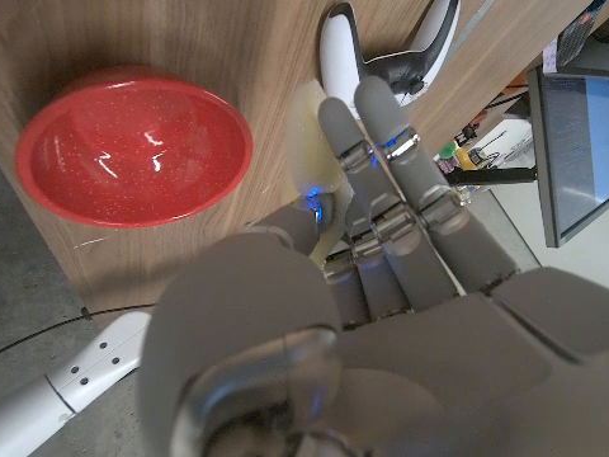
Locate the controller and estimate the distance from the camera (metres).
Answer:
(345, 50), 0.255 metres

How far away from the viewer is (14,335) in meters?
0.752

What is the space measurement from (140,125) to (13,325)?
817 millimetres

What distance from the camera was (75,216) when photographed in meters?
0.254

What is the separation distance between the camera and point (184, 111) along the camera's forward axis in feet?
0.903

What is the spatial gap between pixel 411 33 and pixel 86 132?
33.5 centimetres

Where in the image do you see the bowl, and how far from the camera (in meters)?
(132,146), 0.284 meters

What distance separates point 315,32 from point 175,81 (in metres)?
0.143

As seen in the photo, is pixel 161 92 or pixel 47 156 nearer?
pixel 47 156

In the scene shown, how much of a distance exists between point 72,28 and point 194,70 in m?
0.077

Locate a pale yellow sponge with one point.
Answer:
(306, 121)

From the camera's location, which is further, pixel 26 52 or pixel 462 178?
pixel 462 178

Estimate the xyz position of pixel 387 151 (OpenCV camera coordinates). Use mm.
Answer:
(33, -28, 110)

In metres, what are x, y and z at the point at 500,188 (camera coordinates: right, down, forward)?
(1.518, -0.283, 2.057)

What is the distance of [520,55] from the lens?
0.466m

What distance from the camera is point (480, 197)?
1991 mm

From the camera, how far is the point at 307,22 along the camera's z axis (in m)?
0.256

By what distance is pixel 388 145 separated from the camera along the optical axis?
110 millimetres

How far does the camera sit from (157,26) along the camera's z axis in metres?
0.213

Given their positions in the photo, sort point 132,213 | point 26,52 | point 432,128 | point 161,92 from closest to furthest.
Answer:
1. point 26,52
2. point 161,92
3. point 132,213
4. point 432,128
